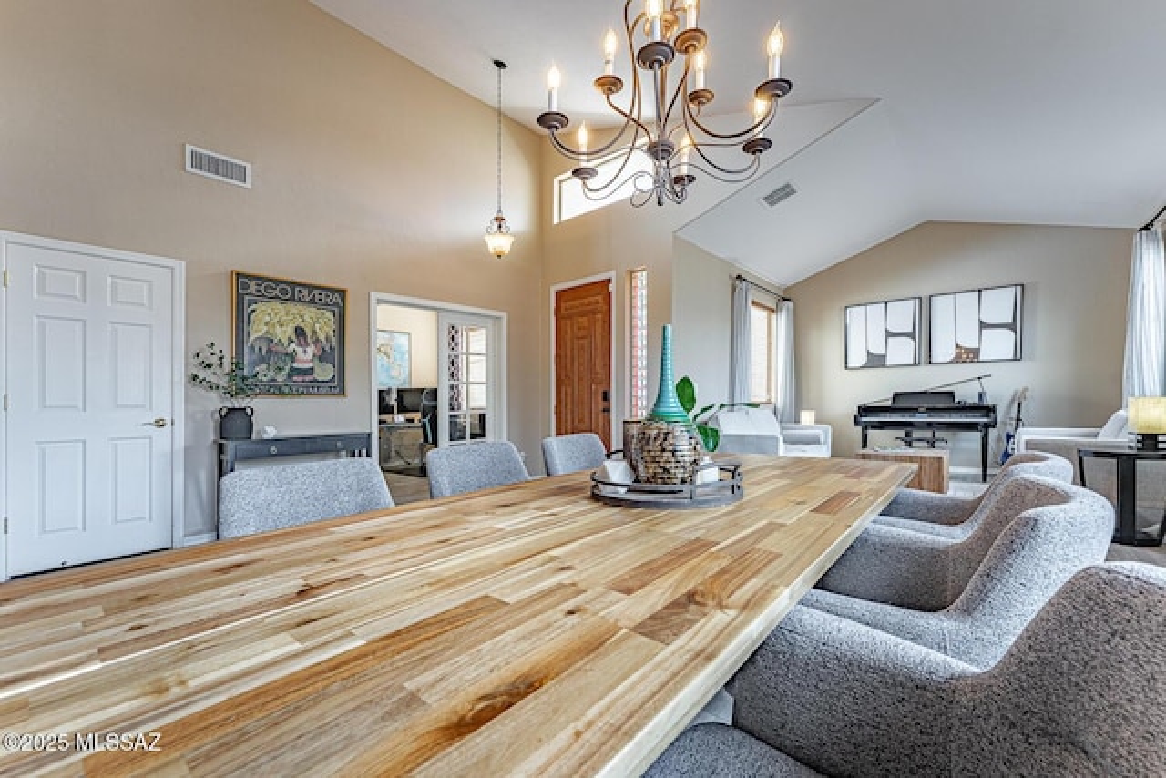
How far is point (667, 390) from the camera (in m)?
1.43
